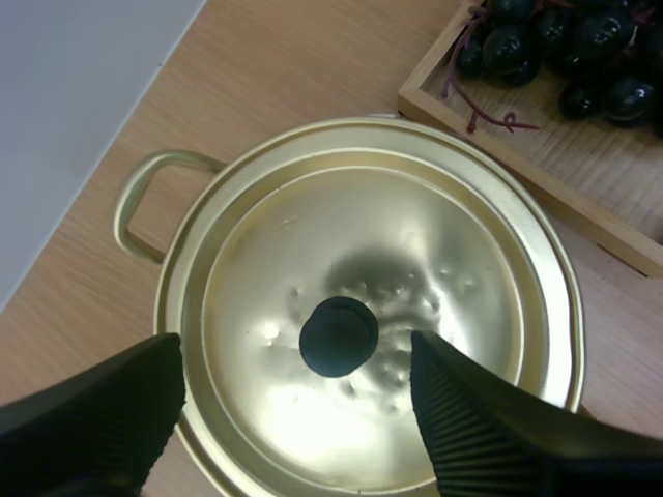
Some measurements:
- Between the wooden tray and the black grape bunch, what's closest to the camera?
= black grape bunch
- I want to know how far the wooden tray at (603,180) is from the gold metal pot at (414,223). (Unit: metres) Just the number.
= 0.117
